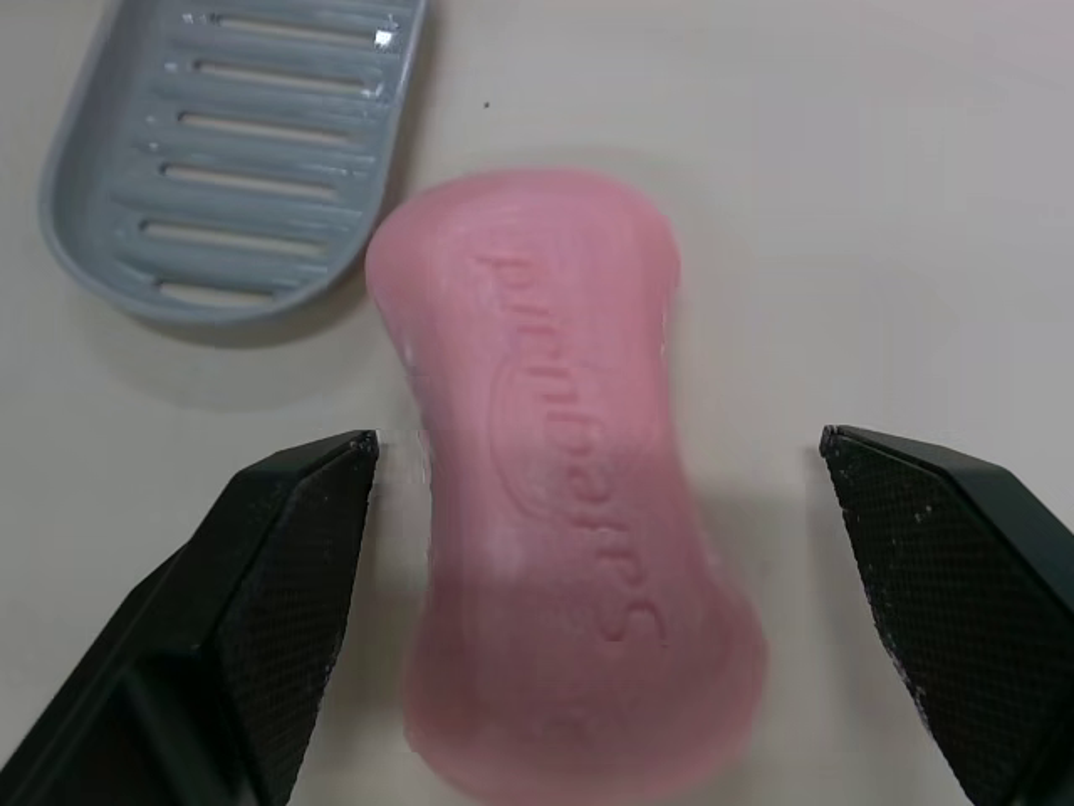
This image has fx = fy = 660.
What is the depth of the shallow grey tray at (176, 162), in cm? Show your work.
True size ~ 5.6 cm
Edges: (49, 162), (388, 162)
Apparent size = 388 - 49 = 339 px
Depth = focal length * true size / apparent size = 660 * 5.6 / 339 = 10.9 cm
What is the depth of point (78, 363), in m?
0.109
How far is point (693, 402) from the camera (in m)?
0.108
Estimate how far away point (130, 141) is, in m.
0.117
